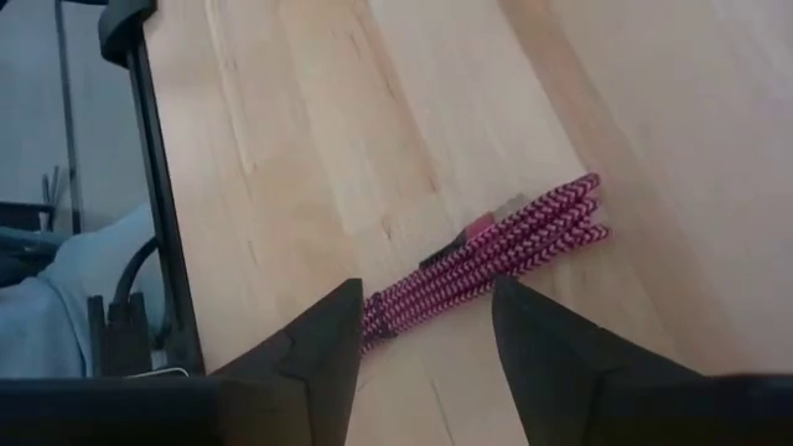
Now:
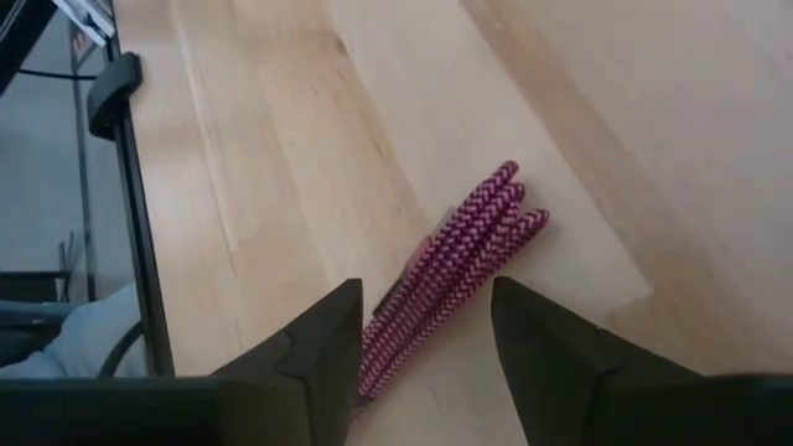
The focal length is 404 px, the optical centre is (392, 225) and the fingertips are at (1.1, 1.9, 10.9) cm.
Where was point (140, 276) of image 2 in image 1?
[156, 195]
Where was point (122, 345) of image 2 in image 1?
[137, 257]
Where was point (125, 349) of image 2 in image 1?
[144, 259]
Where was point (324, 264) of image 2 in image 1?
[333, 190]
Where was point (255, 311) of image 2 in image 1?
[269, 231]
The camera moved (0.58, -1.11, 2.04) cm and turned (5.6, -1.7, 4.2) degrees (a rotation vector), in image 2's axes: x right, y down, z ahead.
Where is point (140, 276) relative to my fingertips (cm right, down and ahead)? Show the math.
In image 1: (156, 195)
Lens distortion: small
Corrected for the turn = (156, 195) rotated by (-5.6, 1.7, -4.2) degrees = (172, 251)
Parallax in x = 172 - 140 = 32 px
Pixels from centre = 172 - 392 = -220 px
Depth = (focal length * move right - pixels from centre * move ahead) / parallax = (404 * 0.58 - (-220) * 2.04) / 32 = (234.32 - (-448.8)) / 32 = 683.12 / 32 = 21.3 cm
Right of the camera = (x - centre x) * depth / focal length = (140 - 392) * 21.3 / 404 = -13.3 cm
Down from the camera = (y - centre y) * depth / focal length = (276 - 225) * 21.3 / 404 = 2.7 cm
Offset = (right, down, depth) - fingertips = (-13.3, 2.7, 21.3) - (1.1, 1.9, 10.9) = (-14.4, 0.8, 10.4) cm
Would the fingertips close on that exact spot? no
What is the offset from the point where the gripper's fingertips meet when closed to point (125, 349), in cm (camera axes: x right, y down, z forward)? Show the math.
In image 1: (144, 259)
Lens distortion: small
Corrected for the turn = (144, 259) rotated by (-5.6, 1.7, -4.2) degrees = (161, 316)
Parallax in x = 161 - 125 = 36 px
Pixels from centre = 161 - 392 = -231 px
Depth = (focal length * move right - pixels from centre * move ahead) / parallax = (404 * 0.58 - (-231) * 2.04) / 36 = (234.32 - (-471.24)) / 36 = 705.56 / 36 = 19.6 cm
Right of the camera ~ -13.1 cm
Down from the camera ~ 6.1 cm
Offset = (right, down, depth) - fingertips = (-13.1, 6.1, 19.6) - (1.1, 1.9, 10.9) = (-14.2, 4.2, 8.7) cm
Would the fingertips close on that exact spot? no
